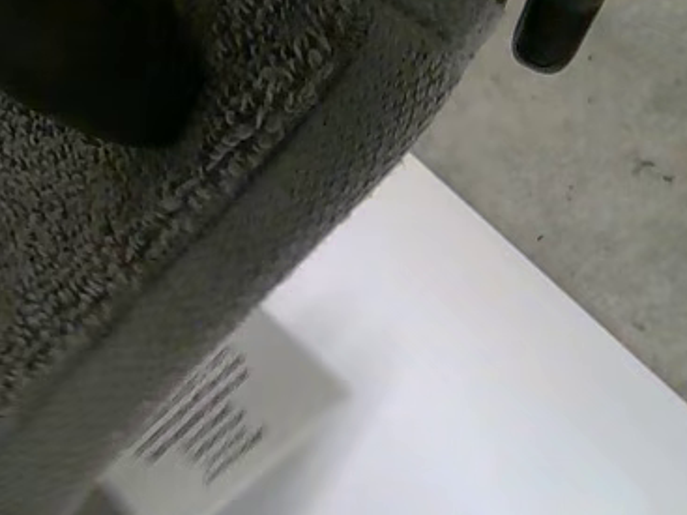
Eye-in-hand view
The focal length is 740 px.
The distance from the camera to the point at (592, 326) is 567 mm.
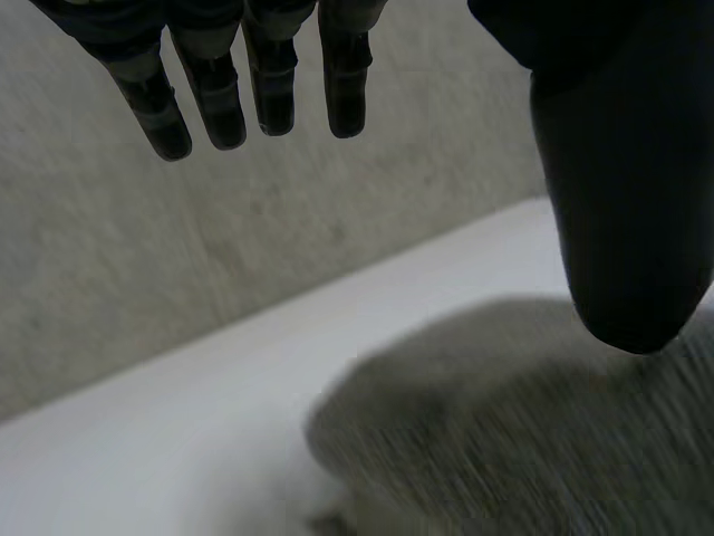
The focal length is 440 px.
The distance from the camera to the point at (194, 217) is 595 mm.
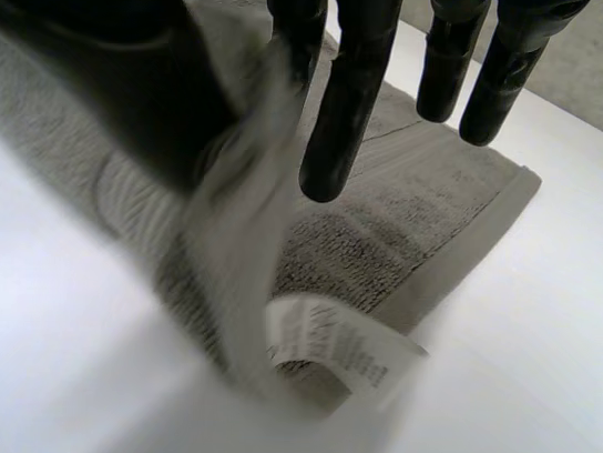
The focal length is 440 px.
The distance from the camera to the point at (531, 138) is 515 mm.
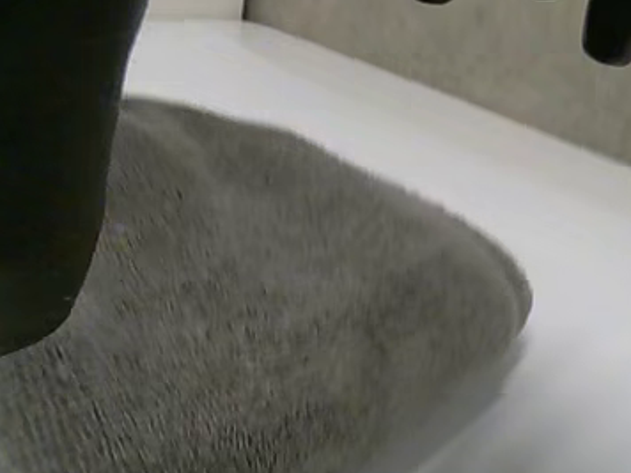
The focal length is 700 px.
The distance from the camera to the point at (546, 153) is 631 mm.
